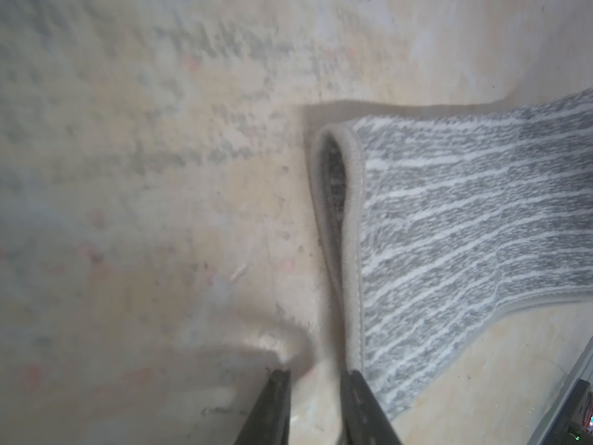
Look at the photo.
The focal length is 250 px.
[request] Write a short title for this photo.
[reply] Folded striped cloth on a worn surface
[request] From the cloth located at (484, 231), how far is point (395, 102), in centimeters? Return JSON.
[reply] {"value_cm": 9.3}
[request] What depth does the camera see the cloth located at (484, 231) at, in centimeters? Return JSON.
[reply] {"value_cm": 14.4}
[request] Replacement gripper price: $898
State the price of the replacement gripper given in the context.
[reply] The replacement gripper costs $898.
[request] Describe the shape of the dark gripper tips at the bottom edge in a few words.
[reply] Narrow, tapered prongs
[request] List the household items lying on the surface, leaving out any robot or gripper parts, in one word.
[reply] Cloth
